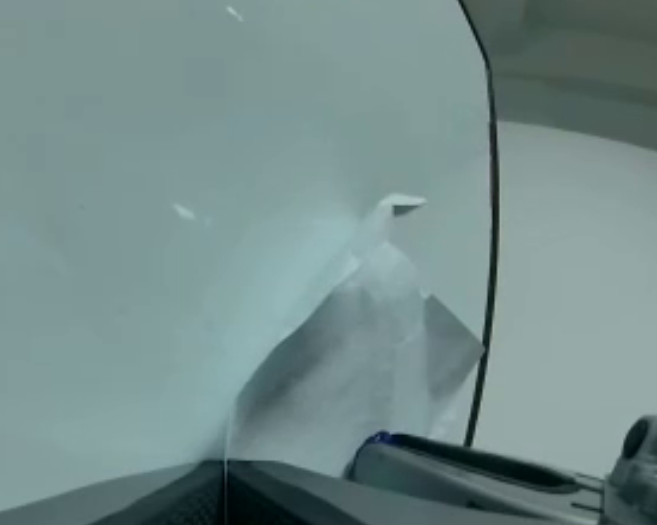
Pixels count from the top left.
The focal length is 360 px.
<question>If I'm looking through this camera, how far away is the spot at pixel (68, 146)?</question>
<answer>6.5cm</answer>
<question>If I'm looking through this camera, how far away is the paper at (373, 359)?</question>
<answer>16.7cm</answer>
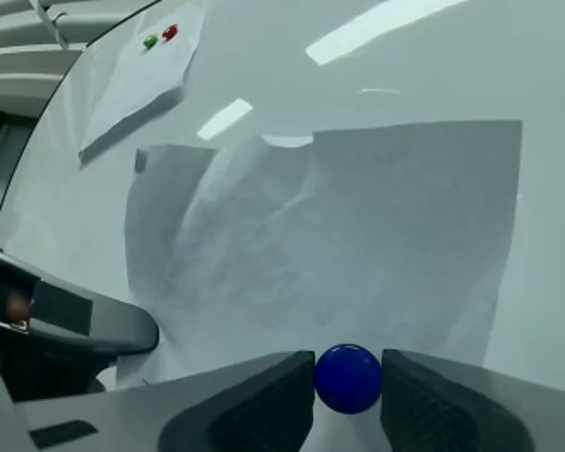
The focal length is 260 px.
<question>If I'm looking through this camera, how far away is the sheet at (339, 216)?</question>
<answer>14.4cm</answer>
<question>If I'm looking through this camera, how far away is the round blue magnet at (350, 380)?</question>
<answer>9.7cm</answer>
